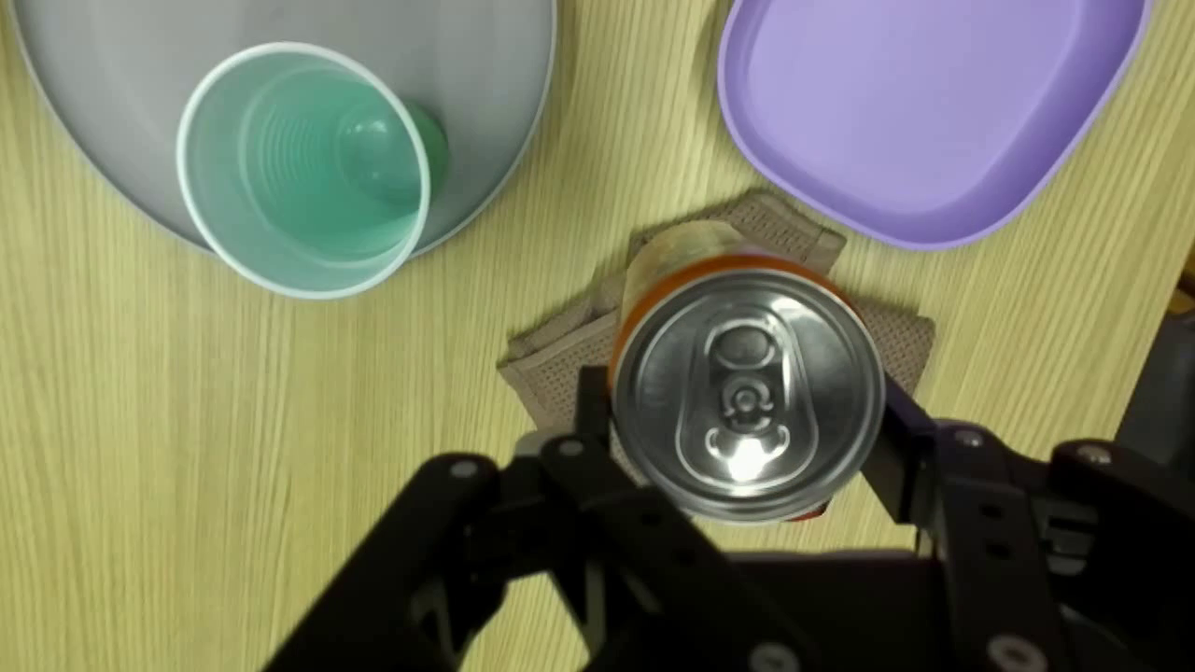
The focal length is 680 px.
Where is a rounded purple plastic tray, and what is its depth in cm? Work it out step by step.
Pixel: (910, 108)
Opposite edges: (726, 124), (1089, 124)
Size in pixels = 1089 - 726 = 363 px
Physical size ≈ 18.9 cm
Depth = focal length * physical size / size in pixels = 680 * 18.9 / 363 = 35.4 cm
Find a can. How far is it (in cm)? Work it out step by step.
Pixel: (744, 365)
Opposite edges: (614, 351), (883, 400)
Size in pixels = sqrt((883 - 614)^2 + (400 - 351)^2) = 273 px
Physical size ≈ 5.6 cm
Depth = focal length * physical size / size in pixels = 680 * 5.6 / 273 = 13.9 cm
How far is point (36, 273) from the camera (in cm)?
38.9
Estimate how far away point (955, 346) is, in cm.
40.3
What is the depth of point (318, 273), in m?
0.266
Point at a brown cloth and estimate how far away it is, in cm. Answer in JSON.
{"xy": [566, 343], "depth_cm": 39.0}
